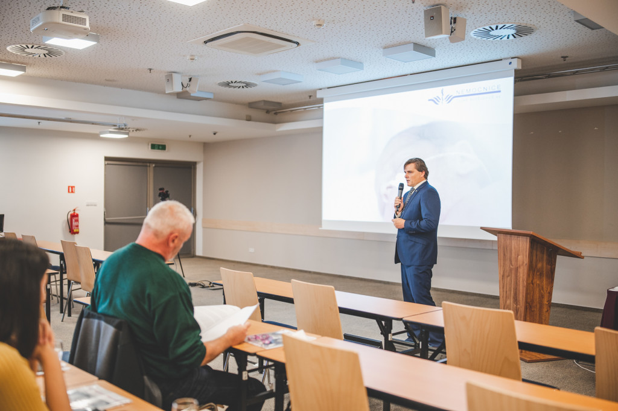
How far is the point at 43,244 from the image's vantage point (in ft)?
25.6

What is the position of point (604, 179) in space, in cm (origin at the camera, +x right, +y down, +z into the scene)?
(376, -33, 642)

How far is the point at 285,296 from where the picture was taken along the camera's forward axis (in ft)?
12.4

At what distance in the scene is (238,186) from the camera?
1130cm

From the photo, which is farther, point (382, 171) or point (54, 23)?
point (382, 171)

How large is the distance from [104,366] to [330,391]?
3.09ft

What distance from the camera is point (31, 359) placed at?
4.54 ft

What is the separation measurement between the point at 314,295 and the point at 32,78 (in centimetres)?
615

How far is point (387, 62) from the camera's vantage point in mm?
6492

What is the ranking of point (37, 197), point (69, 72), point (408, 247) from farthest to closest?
point (37, 197), point (69, 72), point (408, 247)

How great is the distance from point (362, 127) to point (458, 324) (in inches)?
197

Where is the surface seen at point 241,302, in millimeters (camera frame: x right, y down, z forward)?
(-516, 746, 3877)

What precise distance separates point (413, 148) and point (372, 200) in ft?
3.24

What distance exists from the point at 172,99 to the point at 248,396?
692 cm

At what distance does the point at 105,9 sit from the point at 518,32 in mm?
4050

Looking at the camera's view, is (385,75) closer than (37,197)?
Yes

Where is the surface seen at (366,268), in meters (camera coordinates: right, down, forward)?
(1.01, 1.11, 8.86)

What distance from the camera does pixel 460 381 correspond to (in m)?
2.07

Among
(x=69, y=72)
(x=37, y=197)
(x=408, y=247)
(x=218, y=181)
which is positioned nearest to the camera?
(x=408, y=247)

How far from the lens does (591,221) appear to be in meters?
6.52

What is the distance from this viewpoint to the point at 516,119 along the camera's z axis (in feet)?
23.4

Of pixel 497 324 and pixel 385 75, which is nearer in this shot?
pixel 497 324

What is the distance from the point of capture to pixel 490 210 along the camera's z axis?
20.4 ft
